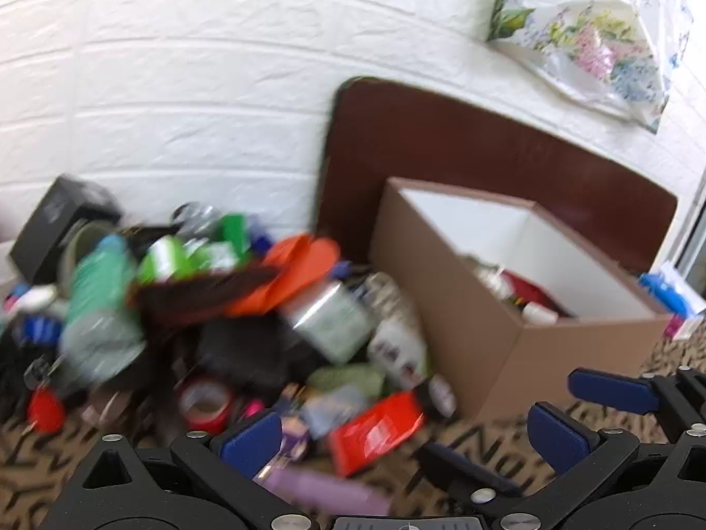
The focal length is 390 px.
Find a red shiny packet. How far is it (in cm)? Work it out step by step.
Location: (377, 430)
Edge pixels: (362, 413), (388, 453)
Size in pixels = √((388 − 362)² + (453 − 413)²) = 48 px
Physical size ≈ 3.8 cm
Depth = focal length × physical size ÷ size in pixels = 390 × 3.8 ÷ 48 = 30.9 cm
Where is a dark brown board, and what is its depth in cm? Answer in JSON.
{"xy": [468, 140], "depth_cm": 49.8}
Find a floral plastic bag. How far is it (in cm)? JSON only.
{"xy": [594, 42], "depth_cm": 43.1}
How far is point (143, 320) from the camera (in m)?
0.23
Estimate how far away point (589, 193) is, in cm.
64.9
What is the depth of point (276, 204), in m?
0.46
